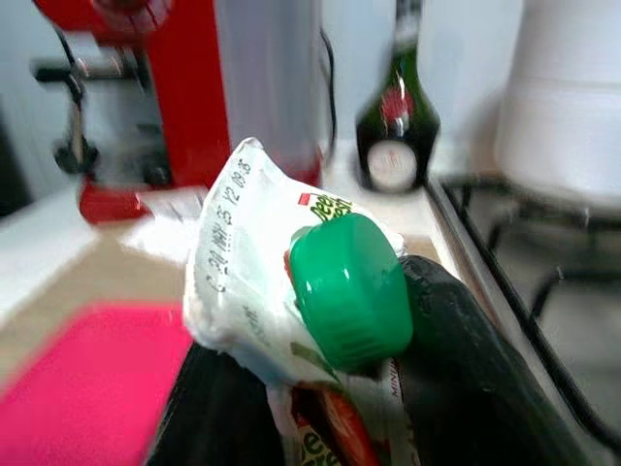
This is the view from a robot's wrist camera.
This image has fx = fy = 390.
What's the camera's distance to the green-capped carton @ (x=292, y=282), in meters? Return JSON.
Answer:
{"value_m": 0.067}
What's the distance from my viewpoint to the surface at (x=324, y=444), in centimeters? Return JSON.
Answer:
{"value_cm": 6.4}
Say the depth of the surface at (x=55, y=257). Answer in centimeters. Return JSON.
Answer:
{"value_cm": 35.0}
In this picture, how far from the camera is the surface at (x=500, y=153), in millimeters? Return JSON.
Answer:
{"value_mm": 391}
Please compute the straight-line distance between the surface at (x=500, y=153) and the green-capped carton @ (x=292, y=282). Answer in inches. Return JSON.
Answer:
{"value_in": 15.3}
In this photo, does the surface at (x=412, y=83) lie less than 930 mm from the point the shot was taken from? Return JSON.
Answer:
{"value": true}
